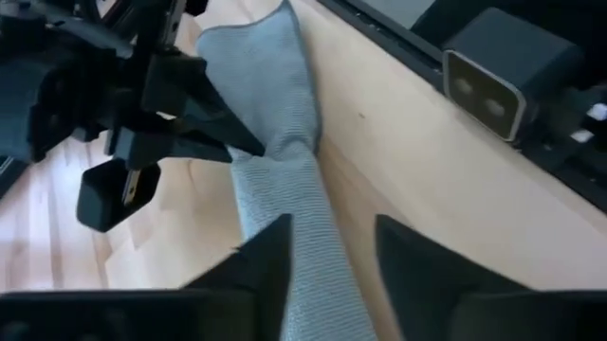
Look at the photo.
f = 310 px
Prompt: The gripper should point straight at the roll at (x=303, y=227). How far must it move in each in-plane direction? Reply in plain English.
Response: I'd say 0.5 in left and 1.4 in down.

Prompt: How far away along the pointing direction is the roll from the gripper fingertips? Reply in plain English.
Response: Close to 2.4 in.

